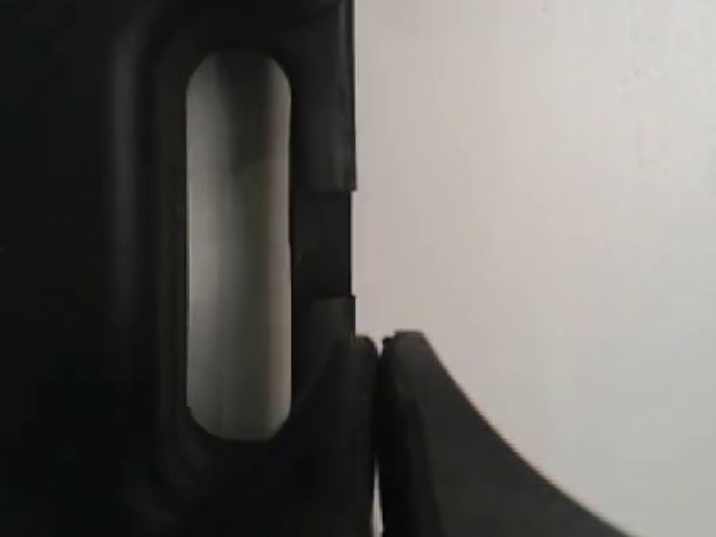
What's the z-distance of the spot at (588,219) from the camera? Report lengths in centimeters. It's roughly 21.6 centimeters from the lens.
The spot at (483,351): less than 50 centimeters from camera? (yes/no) yes
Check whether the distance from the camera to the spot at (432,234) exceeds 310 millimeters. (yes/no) no
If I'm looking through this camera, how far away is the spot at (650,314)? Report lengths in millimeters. Somewhere near 221 millimeters.
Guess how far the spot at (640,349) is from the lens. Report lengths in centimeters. Estimated at 22.2 centimeters.
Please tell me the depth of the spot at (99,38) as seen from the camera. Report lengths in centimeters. Somewhere near 14.6 centimeters.
